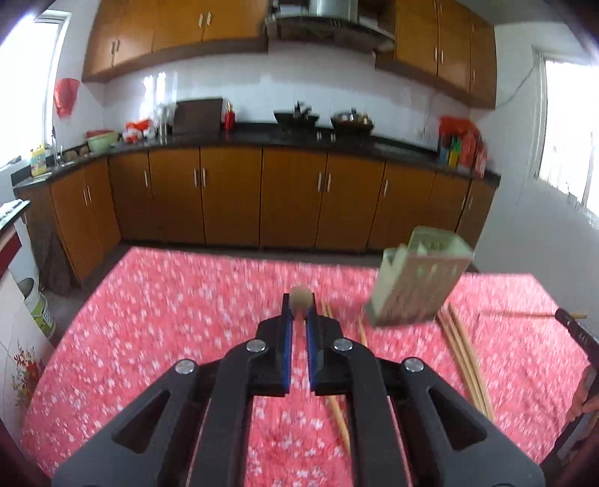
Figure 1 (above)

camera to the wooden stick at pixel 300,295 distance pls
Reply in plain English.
The wooden stick at pixel 300,295 sits about 11.3 cm away.
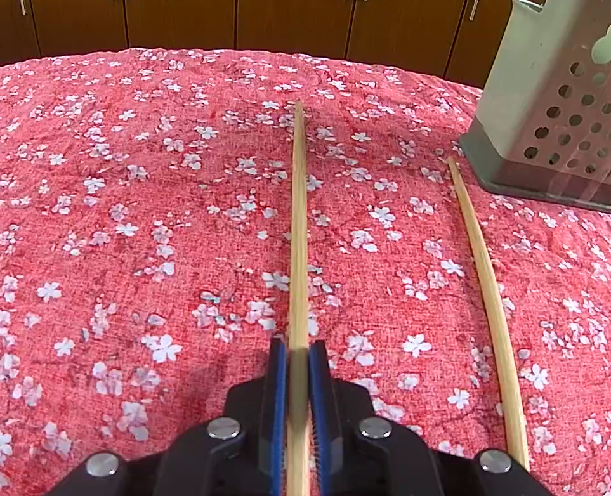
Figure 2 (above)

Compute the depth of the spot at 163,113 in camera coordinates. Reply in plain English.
Estimated at 21.5 cm.
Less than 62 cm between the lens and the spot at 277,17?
No
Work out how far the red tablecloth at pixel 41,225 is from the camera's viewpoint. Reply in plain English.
I'd say 15.0 cm.
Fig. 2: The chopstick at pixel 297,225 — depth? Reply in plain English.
Somewhere near 16.2 cm.
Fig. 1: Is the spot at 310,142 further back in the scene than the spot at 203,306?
Yes
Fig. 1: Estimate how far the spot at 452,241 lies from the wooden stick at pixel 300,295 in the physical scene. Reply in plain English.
Roughly 30.5 cm.
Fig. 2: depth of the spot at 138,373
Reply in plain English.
Roughly 11.5 cm from the viewpoint.
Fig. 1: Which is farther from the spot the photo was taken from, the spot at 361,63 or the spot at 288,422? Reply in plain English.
My answer is the spot at 361,63.
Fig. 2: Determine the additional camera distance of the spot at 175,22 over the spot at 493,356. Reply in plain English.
by 93.4 cm
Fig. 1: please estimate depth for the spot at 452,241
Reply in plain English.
I'd say 30.1 cm.
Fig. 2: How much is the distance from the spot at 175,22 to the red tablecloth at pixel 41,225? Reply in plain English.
It comes to 121.0 cm.
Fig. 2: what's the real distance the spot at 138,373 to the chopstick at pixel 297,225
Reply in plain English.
approx 8.6 cm
